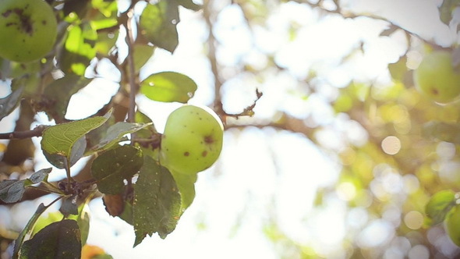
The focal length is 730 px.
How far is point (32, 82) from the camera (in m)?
0.761
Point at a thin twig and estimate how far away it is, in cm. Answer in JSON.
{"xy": [131, 68], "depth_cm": 67.6}
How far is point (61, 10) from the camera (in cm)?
74.6
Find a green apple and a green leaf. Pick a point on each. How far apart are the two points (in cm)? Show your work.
Green apple: at (191, 140), depth: about 60.8 cm
Green leaf: at (154, 201), depth: about 57.8 cm
Gap across the image: about 5.5 cm
Depth gap = 60.8 - 57.8 = 3.0 cm
Distance = sqrt(gap across the image^2 + depth gap^2) = sqrt(5.5^2 + 3.0^2) = 6.3 cm
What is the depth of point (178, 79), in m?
0.684
